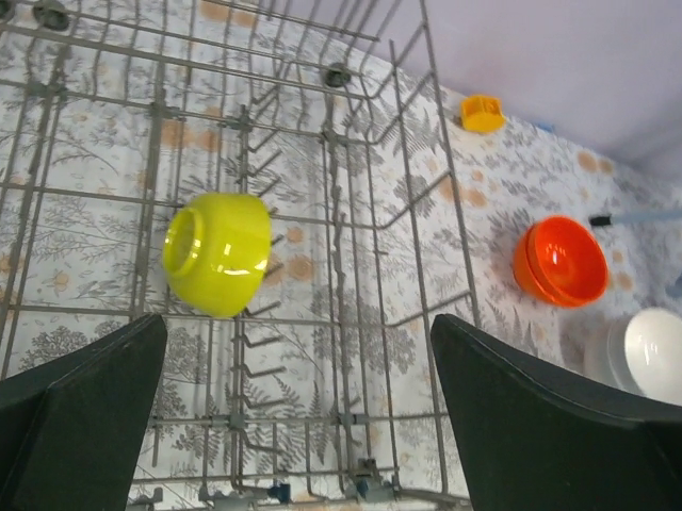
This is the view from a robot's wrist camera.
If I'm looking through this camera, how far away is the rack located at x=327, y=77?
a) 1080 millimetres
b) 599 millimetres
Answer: b
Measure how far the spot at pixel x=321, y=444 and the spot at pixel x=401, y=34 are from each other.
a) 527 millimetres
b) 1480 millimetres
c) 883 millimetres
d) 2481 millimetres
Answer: a
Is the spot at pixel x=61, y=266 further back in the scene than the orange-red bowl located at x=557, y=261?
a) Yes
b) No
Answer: b
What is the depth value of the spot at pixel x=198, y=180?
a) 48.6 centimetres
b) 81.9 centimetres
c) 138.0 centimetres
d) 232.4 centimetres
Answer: a
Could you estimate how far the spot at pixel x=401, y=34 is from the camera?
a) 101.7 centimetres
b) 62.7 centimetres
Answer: b
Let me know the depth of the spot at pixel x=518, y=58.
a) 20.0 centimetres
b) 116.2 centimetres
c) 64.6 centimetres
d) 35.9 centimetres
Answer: c
